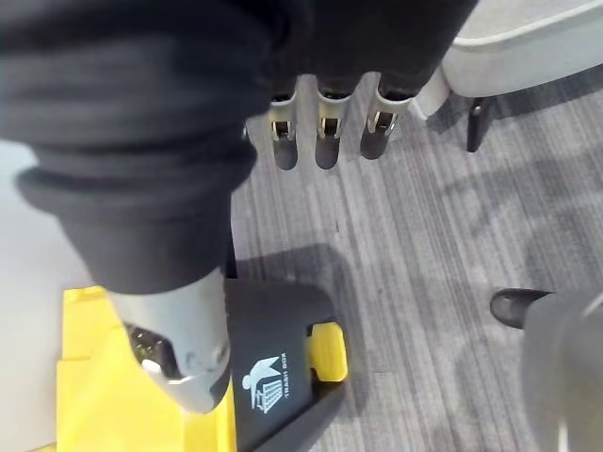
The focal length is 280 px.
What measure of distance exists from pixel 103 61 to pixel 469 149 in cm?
66.5

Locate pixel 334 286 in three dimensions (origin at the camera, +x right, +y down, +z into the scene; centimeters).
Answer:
(10.1, 12.1, 67.9)

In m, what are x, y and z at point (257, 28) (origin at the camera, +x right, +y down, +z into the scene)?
(-0.006, -0.034, 0.047)

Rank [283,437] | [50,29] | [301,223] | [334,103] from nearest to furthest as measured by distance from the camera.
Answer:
[50,29] → [334,103] → [283,437] → [301,223]

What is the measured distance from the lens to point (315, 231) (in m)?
0.730

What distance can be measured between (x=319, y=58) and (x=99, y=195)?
0.054 meters

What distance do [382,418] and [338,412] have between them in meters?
0.095

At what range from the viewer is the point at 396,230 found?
2.048ft

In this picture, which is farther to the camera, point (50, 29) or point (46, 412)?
point (46, 412)

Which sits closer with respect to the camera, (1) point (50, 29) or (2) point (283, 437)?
(1) point (50, 29)

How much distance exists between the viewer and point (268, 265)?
79.1 centimetres

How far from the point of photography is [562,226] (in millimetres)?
482

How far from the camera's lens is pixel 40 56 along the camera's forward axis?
0.115ft

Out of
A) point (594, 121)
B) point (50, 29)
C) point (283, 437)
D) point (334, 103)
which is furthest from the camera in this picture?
point (594, 121)

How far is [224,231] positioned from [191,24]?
3.4cm

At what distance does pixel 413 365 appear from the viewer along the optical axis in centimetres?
56.6

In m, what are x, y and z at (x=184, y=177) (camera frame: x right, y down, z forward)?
(-0.018, -0.010, 0.046)

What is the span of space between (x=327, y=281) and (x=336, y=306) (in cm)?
6.4

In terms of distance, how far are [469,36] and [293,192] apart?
53.6 centimetres

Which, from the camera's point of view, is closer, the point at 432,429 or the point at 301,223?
the point at 432,429

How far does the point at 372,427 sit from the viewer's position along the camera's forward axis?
58.6 cm

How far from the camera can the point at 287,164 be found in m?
0.169

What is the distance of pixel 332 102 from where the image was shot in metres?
0.125
